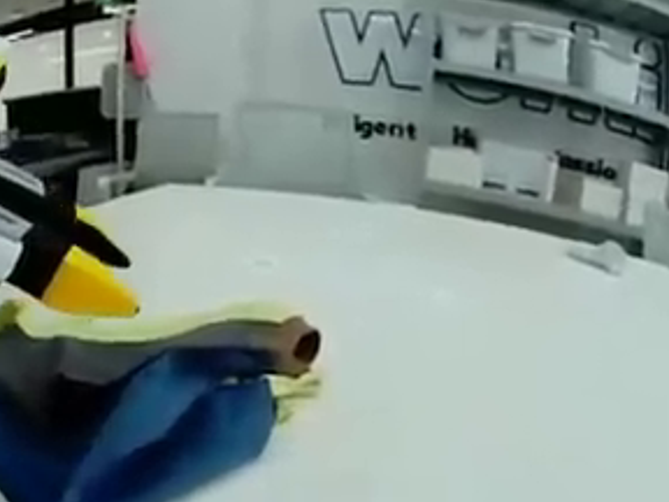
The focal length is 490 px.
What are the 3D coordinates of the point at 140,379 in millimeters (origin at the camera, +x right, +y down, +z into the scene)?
(-114, 76, 267)

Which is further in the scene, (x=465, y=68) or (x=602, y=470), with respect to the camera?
(x=465, y=68)

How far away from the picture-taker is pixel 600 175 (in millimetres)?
2735

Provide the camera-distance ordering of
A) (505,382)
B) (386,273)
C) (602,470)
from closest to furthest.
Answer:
(602,470) → (505,382) → (386,273)

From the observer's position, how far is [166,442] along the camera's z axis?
248 mm

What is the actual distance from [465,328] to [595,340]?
7.36 inches

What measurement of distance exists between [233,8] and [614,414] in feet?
10.367

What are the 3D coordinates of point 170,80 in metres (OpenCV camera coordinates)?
(-1.029, -1.191, 3.063)

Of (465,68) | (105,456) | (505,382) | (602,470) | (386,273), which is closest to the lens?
(105,456)

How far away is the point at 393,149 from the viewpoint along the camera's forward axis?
2.903 metres

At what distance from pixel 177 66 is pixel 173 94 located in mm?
199

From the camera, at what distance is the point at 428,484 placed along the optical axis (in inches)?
11.03

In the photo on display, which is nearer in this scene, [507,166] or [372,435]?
[372,435]

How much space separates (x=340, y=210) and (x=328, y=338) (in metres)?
0.655

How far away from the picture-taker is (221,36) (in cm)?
294.5

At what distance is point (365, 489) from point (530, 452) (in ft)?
0.456

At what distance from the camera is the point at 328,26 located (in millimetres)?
2812

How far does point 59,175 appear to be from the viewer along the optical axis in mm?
2315

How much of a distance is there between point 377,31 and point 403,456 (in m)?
2.872

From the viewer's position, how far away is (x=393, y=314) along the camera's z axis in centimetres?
54.5

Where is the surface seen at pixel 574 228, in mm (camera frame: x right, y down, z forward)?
(1456, -189, 2717)

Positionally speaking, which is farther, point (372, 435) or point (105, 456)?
point (372, 435)

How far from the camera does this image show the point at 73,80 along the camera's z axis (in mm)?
3674
